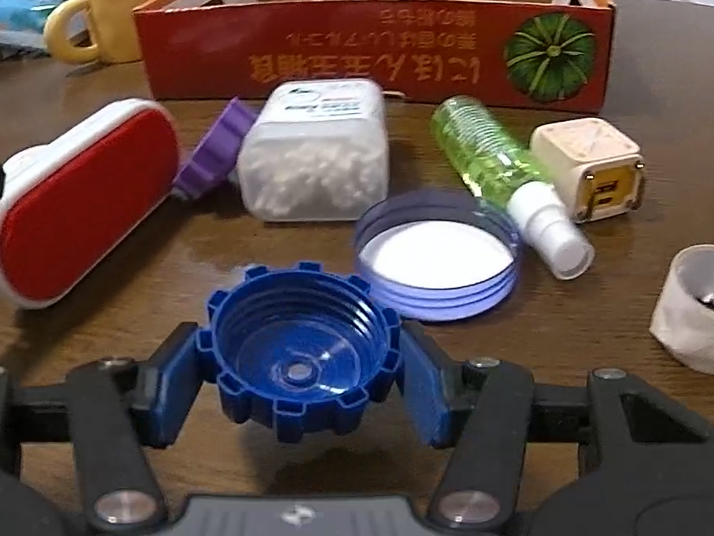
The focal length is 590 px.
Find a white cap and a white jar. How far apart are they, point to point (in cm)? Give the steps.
White cap: pixel (536, 207), depth ≈ 21.8 cm
White jar: pixel (313, 160), depth ≈ 25.3 cm
Difference across the image ≈ 8.9 cm
Depth difference = 25.3 − 21.8 = 3.5 cm
Total distance = √(difference across the image² + depth difference²) = √(8.9² + 3.5²) = 9.6 cm
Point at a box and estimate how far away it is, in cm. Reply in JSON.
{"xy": [501, 29], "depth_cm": 32.8}
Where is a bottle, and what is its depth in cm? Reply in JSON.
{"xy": [496, 167], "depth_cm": 24.5}
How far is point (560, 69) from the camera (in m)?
0.330
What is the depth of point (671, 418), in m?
0.070
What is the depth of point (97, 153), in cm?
24.6
